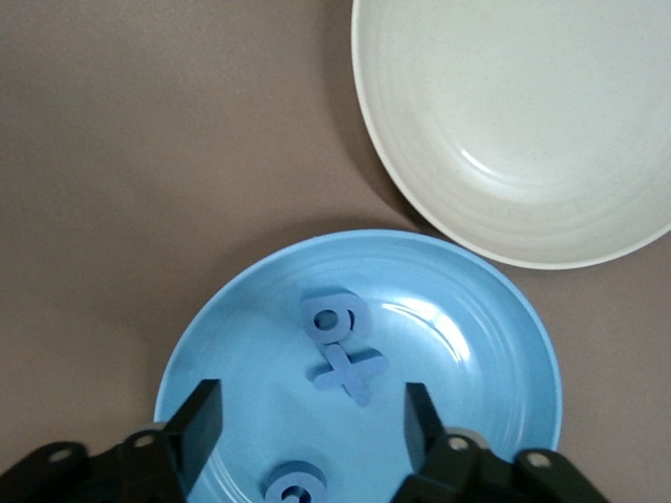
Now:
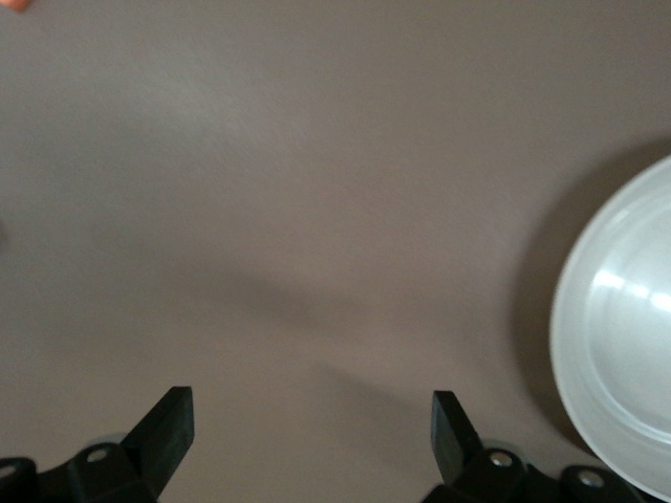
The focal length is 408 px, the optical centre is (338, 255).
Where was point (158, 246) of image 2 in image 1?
out of view
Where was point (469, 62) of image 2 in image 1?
out of view
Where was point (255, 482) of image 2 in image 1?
out of view
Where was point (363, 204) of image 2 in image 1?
out of view
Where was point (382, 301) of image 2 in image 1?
out of view
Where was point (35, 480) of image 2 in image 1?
on the gripper
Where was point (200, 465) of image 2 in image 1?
out of view
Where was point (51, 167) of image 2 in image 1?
out of view
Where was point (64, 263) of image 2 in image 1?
out of view
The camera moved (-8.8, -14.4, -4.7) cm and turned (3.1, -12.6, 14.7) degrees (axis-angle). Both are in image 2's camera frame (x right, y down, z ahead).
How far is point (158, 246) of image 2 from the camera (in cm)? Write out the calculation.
In image 1: out of view, so can't triangulate
Depth by eye ≈ 24.6 cm
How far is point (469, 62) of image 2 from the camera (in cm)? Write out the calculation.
In image 1: out of view, so can't triangulate
Depth by eye ≈ 22.4 cm
